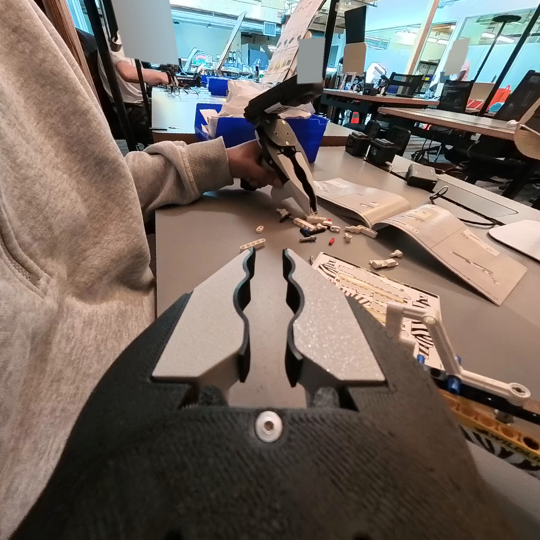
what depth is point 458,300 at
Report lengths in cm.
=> 25.9 centimetres
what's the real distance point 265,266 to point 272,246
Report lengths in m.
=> 0.044 metres
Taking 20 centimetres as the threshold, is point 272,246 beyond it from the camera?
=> yep
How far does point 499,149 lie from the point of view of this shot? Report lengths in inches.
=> 53.0 inches
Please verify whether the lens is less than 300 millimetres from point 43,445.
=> yep
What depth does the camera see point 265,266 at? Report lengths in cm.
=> 27.8 centimetres
